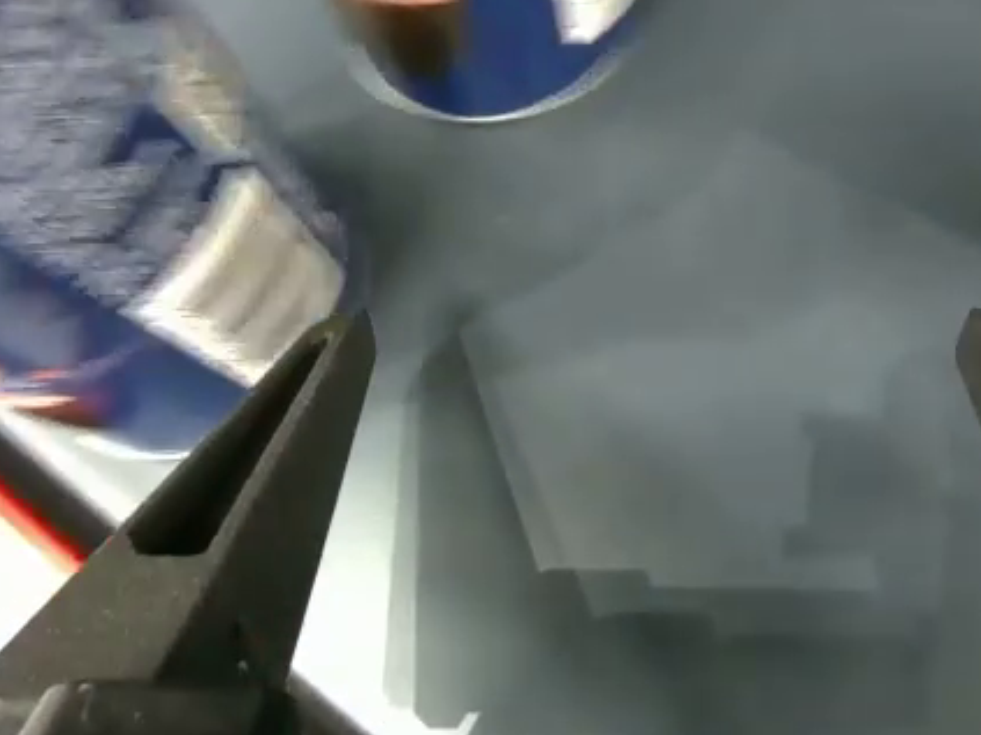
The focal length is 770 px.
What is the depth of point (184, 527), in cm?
8.1
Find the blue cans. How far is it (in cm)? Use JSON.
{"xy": [483, 35], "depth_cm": 14.1}
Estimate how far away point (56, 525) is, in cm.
14.6
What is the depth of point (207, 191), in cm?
10.4
